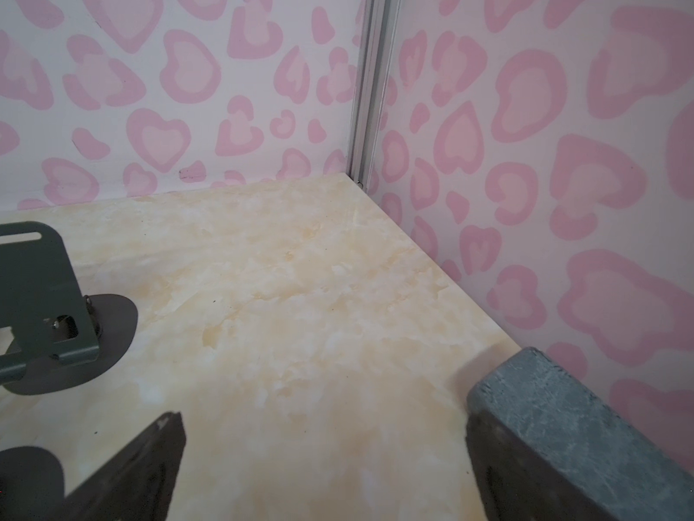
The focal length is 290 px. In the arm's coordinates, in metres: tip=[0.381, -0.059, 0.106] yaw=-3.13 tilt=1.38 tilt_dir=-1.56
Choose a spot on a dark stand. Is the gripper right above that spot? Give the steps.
Dark stand: pixel (8, 302)
Where the gripper would land: below the image
Gap right in the image: about -0.182 m
Gap up in the image: about 0.072 m
Image right, in the arm's axes = (cos(yaw), sin(yaw)) = (cos(-3.13), sin(-3.13)) = (-1.000, -0.012)
Image up, in the arm's axes = (-sin(yaw), cos(yaw)) = (0.012, -1.000)
Move = gap right * image right + gap up * image up = -0.182 * (-1.000, -0.012) + 0.072 * (0.012, -1.000) = (0.183, -0.070) m
Target = tip + move = (0.381, -0.059) + (0.183, -0.070) = (0.564, -0.129) m
Distance to move = sqrt(0.183^2 + (-0.070)^2) = 0.196 m
Lined up (within 0.02 m)? 0.196 >= 0.02, so no
